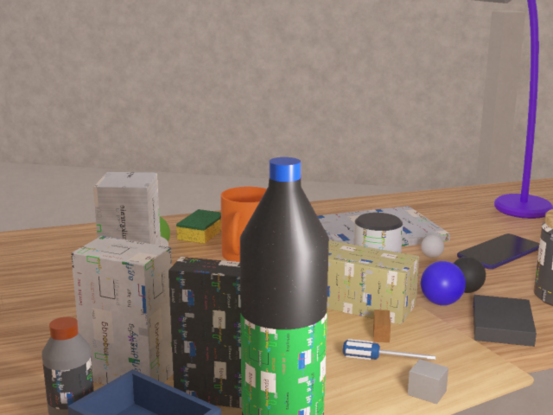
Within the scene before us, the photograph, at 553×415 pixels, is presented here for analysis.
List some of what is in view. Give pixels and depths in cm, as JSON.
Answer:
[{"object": "box", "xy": [124, 307], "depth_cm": 86.9}, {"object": "ball", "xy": [442, 283], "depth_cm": 108.8}, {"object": "bottle", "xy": [283, 300], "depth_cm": 71.4}, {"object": "phone", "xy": [500, 250], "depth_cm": 131.0}]

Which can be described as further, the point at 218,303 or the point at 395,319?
the point at 395,319

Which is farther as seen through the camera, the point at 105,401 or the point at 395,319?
the point at 395,319

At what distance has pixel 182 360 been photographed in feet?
2.837

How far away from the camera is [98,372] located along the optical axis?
0.915m

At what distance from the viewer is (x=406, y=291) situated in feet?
3.466

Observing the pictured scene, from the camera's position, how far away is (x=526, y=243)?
1.342m

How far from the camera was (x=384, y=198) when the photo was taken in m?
1.610

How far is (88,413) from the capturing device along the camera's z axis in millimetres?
789

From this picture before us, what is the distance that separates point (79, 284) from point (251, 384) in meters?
0.256

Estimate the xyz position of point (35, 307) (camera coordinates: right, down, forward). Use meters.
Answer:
(-0.353, 0.147, 1.120)

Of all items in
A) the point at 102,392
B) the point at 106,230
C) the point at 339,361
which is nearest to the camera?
the point at 102,392

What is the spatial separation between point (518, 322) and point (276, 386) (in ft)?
1.424

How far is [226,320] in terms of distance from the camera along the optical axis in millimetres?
835

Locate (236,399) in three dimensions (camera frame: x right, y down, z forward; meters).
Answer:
(-0.046, 0.221, 0.866)

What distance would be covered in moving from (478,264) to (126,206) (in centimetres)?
53.3

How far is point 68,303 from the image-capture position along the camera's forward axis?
113.1cm

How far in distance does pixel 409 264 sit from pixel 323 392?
33.5 cm
